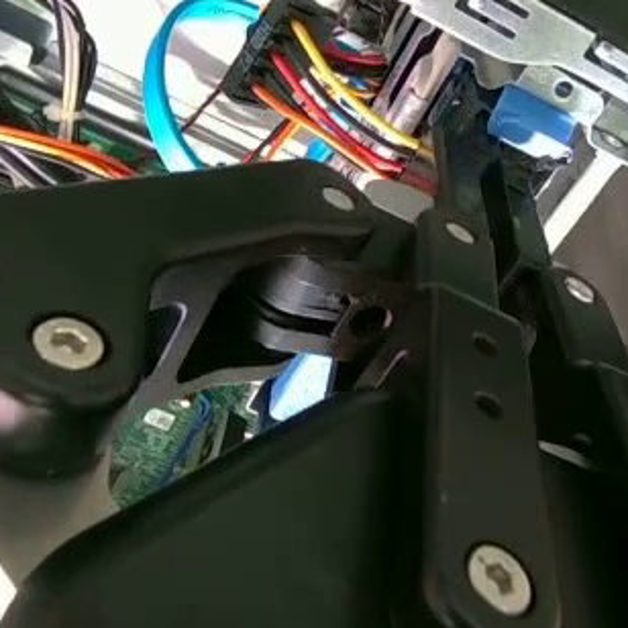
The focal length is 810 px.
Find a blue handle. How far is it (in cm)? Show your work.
Pixel: (529, 123)
Opposite edges: (494, 106), (573, 143)
Size in pixels = sqrt((573 - 494)^2 + (143 - 106)^2) = 87 px
True size: about 1.7 cm
Depth = focal length * true size / size in pixels = 810 * 1.7 / 87 = 15.8 cm
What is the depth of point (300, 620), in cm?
6.2
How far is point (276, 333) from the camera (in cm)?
11.2
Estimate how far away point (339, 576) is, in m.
0.067
